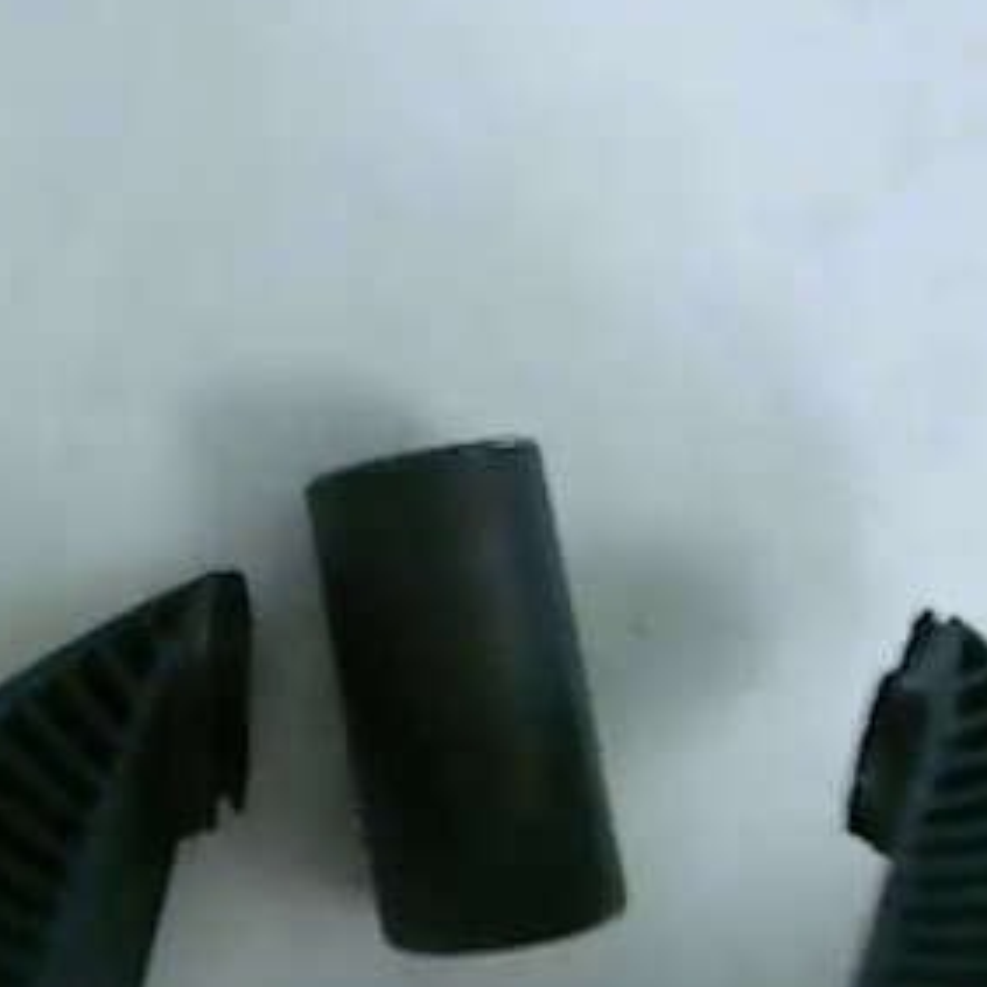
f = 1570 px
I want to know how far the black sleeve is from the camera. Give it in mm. 134
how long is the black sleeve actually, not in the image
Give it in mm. 42
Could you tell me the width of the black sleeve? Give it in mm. 22
